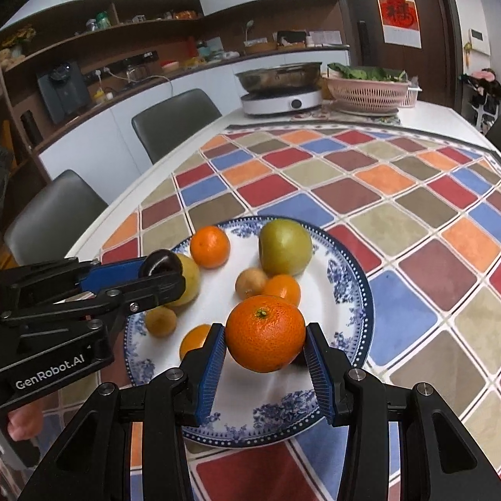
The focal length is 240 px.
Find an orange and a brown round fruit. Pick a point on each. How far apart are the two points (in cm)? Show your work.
Orange: at (264, 329), depth ≈ 10.5 cm
Brown round fruit: at (251, 280), depth ≈ 18.7 cm
Offset across the image ≈ 2.0 cm
Depth offset = 18.7 - 10.5 = 8.2 cm
Distance = sqrt(offset across the image^2 + depth offset^2) = sqrt(2.0^2 + 8.2^2) = 8.4 cm
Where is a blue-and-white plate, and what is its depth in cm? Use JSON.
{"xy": [258, 409], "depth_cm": 13.6}
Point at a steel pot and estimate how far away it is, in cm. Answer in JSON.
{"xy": [300, 75], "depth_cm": 46.2}
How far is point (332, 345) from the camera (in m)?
0.15
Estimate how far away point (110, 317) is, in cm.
9.0
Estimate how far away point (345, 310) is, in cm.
16.8
